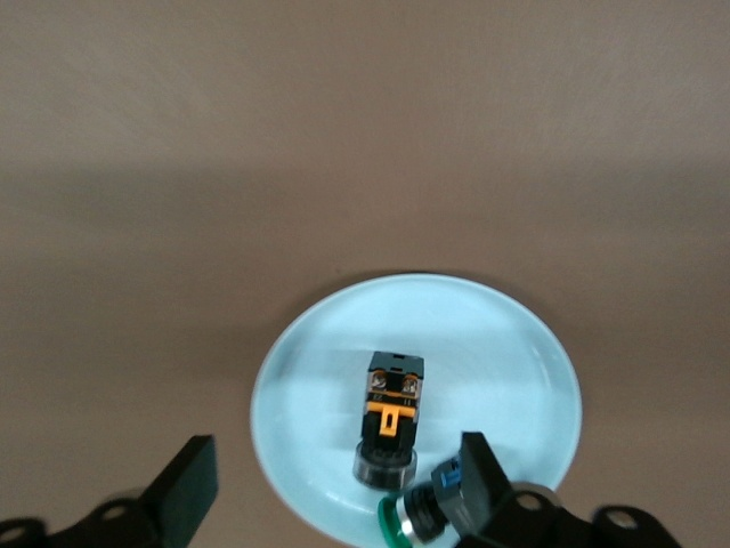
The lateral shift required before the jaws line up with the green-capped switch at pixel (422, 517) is 4.2 cm to the right.
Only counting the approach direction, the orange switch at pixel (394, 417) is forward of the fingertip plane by 6.3 cm.
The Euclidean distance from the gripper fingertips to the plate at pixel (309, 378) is 10.6 cm.
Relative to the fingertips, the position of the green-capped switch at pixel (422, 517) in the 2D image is lower.
